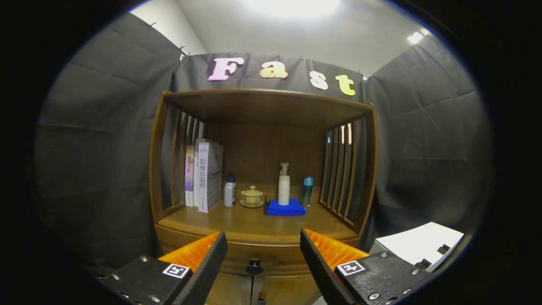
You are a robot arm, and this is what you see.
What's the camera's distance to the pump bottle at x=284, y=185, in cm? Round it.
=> It's roughly 57 cm from the lens.
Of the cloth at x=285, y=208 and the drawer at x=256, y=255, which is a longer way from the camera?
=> the cloth
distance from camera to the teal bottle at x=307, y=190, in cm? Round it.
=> I'd say 56 cm.
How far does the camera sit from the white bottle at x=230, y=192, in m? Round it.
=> It's about 0.52 m away.
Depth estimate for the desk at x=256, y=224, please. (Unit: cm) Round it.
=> Estimated at 40 cm.
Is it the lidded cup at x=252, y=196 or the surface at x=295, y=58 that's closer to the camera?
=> That would be the lidded cup at x=252, y=196.
